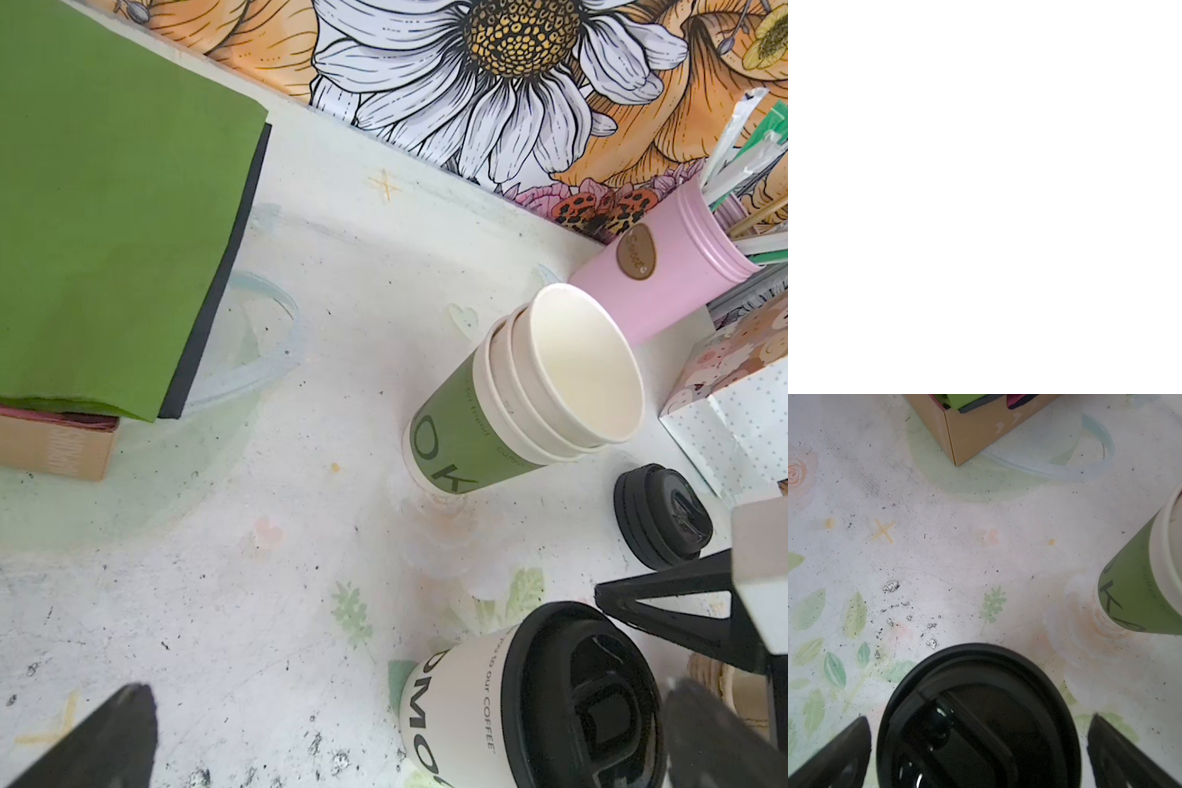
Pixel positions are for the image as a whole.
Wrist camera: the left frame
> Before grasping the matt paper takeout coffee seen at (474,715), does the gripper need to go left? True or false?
false
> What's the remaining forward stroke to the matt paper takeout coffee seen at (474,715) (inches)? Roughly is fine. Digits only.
3
